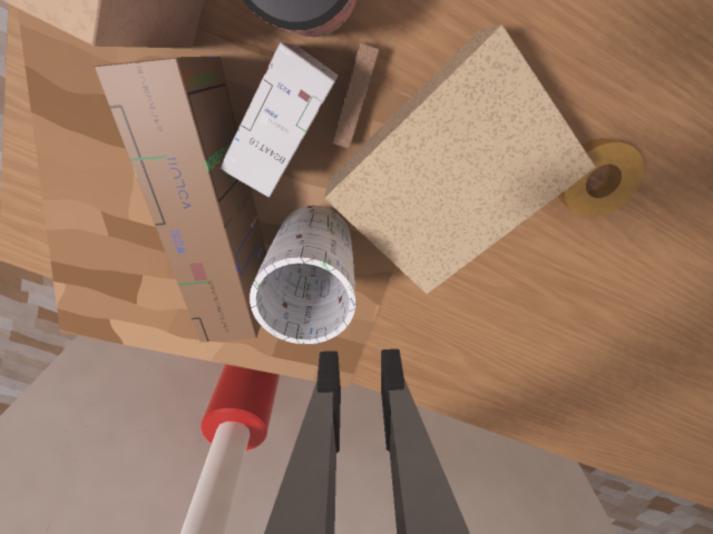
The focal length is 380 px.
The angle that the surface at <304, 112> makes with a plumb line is 90 degrees.
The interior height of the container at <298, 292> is 113 millimetres.
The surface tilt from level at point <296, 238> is 89 degrees.
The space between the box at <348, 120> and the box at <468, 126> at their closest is 9 millimetres.
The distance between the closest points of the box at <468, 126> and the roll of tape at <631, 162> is 7 millimetres.
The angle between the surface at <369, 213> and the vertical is 90 degrees.
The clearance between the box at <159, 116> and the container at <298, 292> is 14 millimetres.
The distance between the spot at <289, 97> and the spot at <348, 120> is 72 millimetres.
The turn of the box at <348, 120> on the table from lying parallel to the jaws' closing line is 71 degrees.
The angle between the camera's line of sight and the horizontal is 60 degrees.
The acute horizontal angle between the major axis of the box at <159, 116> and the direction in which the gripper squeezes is 87 degrees.
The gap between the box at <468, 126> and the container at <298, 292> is 15 millimetres.
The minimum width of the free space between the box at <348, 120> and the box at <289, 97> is 10 millimetres.
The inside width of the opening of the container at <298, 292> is 72 millimetres.
